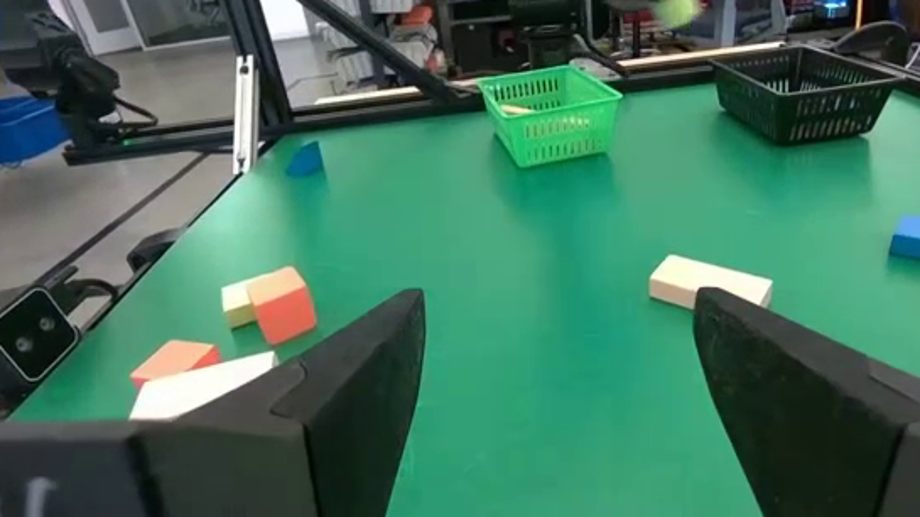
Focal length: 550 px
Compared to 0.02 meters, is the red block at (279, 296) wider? Yes
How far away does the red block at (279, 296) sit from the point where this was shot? 0.310 meters
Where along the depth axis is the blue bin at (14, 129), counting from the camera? 2.951 meters
